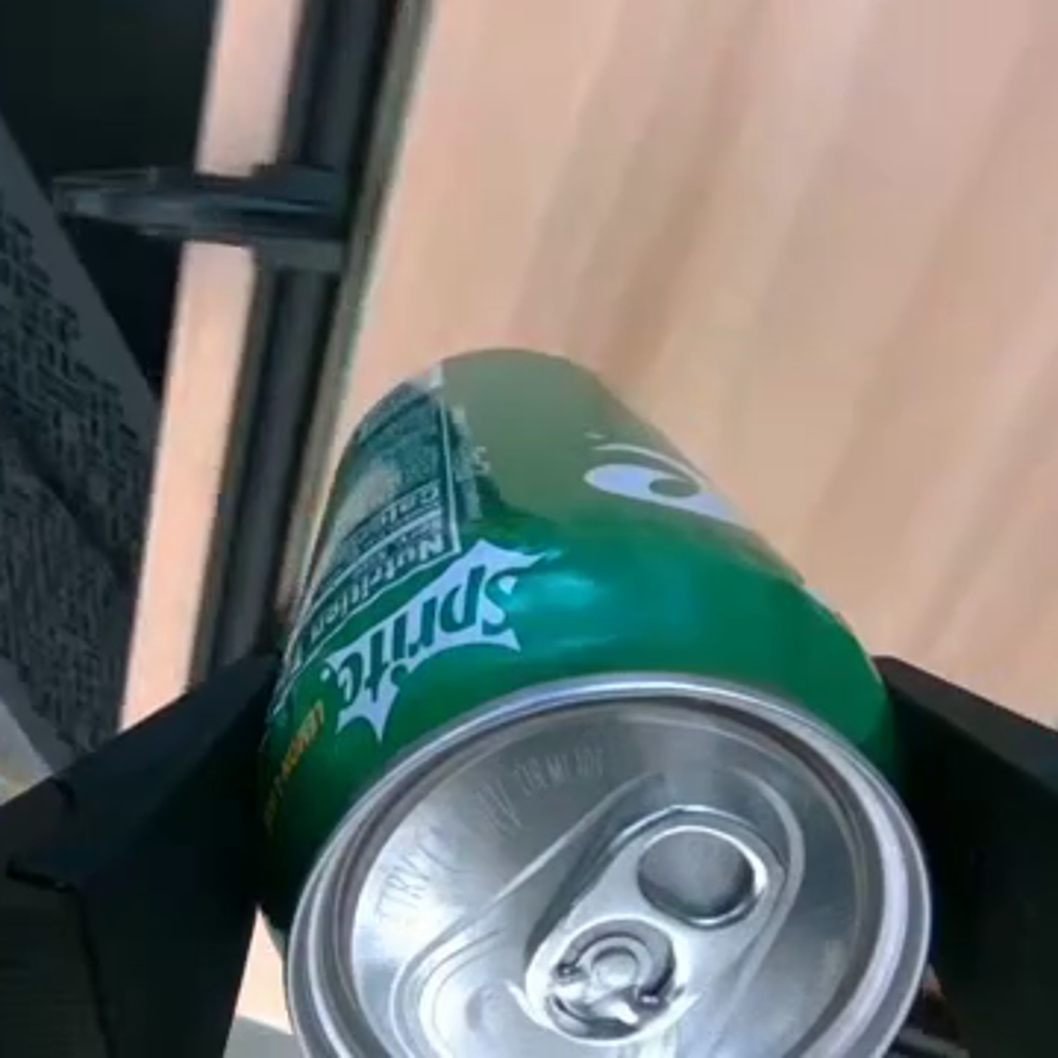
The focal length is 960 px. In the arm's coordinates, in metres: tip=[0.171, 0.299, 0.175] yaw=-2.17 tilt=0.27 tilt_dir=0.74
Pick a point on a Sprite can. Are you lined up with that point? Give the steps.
Sprite can: at (562, 733)
Spot straight below the gripper: (573, 703)
Gap right in the picture ≈ 0.005 m
Gap up in the picture ≈ 0.014 m (measured parallel to the ground, though from here the point appears below the landing spot)
Picture right, in the arm's axes = (cos(yaw), sin(yaw)) = (cos(-2.17), sin(-2.17)) = (-0.564, -0.826)
Picture up, in the arm's axes = (-sin(yaw), cos(yaw)) = (0.826, -0.564)
Move = gap right * picture right + gap up * picture up = 0.005 * (-0.564, -0.826) + 0.014 * (0.826, -0.564) = (0.009, -0.012) m
New position = tip + move = (0.171, 0.299) + (0.009, -0.012) = (0.180, 0.287) m
Length of the move = sqrt(0.009^2 + (-0.012)^2) = 0.015 m
Lined up (within 0.02 m)? 0.015 < 0.02, so yes
